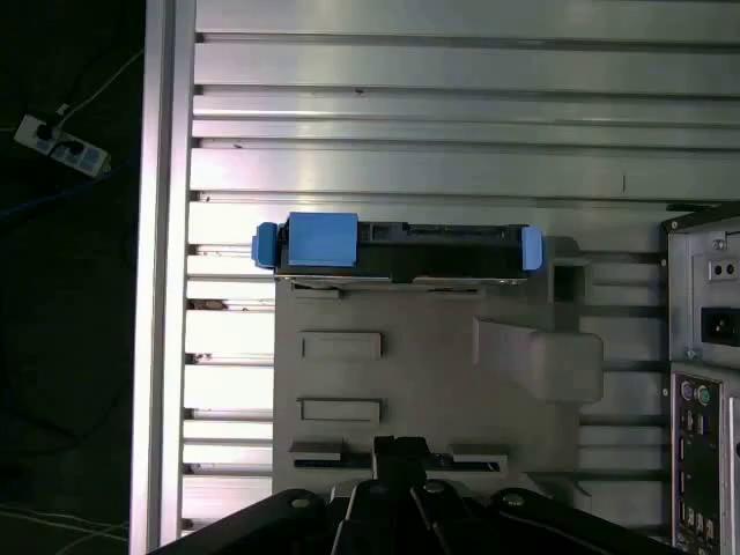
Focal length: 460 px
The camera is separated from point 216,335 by 333 mm.
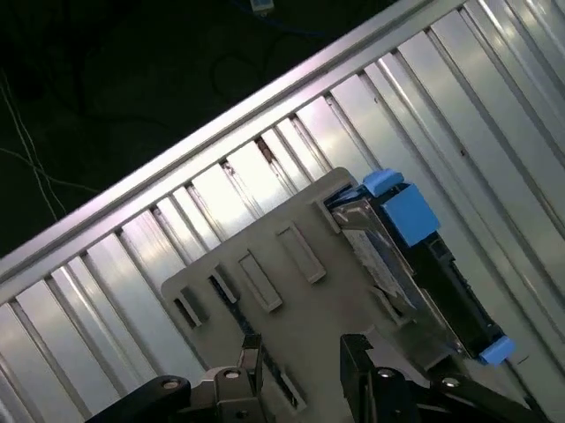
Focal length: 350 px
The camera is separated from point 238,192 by 337 mm.
